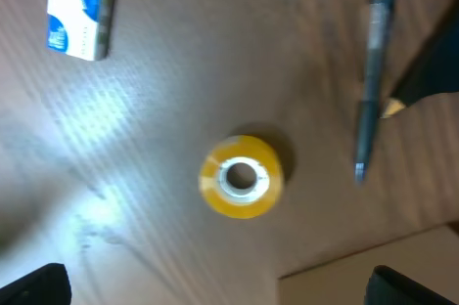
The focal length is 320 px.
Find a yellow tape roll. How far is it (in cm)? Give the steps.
Position in the image: (237, 202)
Opposite edges: (200, 177), (282, 177)
Size in the image = 282 - 200 = 82 px
Actual size ≈ 5.5 cm
Depth = focal length · actual size / size in the image = 320 · 5.5 / 82 = 21.5 cm
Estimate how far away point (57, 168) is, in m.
0.25
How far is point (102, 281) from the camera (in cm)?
28.1
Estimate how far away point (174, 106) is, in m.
0.22
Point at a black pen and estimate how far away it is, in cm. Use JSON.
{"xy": [379, 37], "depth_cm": 18.6}
